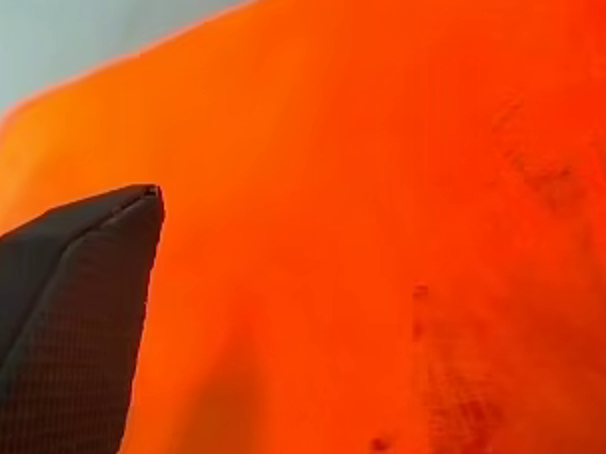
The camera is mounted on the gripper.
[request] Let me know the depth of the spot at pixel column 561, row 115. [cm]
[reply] 10 centimetres
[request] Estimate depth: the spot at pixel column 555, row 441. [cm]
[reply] 9 centimetres
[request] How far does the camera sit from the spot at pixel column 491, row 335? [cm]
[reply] 10 centimetres
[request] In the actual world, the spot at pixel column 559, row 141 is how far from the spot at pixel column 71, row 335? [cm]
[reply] 6 centimetres
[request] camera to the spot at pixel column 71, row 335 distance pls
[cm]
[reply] 8 centimetres
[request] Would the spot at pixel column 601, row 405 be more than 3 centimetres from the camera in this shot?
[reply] yes
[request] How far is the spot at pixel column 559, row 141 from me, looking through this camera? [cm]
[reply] 9 centimetres
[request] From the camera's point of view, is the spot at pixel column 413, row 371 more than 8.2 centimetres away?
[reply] yes
